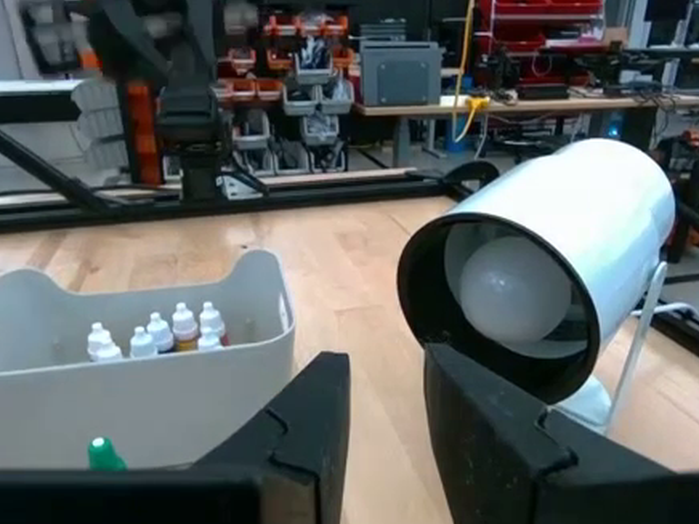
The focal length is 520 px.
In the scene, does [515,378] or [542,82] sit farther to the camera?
[542,82]

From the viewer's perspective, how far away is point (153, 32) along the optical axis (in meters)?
0.402

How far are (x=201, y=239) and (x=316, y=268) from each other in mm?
167

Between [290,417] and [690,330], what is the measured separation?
45.2 cm

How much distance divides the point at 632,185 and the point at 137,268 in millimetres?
474

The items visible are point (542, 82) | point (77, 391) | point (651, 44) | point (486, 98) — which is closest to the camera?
point (77, 391)

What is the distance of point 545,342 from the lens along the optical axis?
0.903 ft

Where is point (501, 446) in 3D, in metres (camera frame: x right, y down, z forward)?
(0.020, 0.024, 0.069)

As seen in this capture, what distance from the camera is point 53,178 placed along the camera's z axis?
646 millimetres

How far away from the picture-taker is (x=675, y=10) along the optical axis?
127.04 inches

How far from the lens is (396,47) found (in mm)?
2021

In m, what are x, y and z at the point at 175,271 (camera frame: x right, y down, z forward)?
(-0.187, 0.010, 0.550)

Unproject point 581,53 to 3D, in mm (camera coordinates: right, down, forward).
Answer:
(1215, -1095, 2768)

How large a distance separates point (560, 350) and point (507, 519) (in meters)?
0.221

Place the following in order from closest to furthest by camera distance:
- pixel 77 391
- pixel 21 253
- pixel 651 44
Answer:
pixel 77 391 < pixel 21 253 < pixel 651 44

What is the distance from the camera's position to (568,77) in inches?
110.40

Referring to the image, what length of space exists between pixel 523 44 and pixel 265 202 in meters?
2.506

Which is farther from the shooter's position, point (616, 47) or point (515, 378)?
point (616, 47)

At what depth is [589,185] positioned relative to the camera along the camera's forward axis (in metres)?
0.267

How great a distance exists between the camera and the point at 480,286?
0.909 ft

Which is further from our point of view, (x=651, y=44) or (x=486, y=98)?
(x=651, y=44)

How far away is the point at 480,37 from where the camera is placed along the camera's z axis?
271.4 centimetres

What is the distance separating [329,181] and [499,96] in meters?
1.804
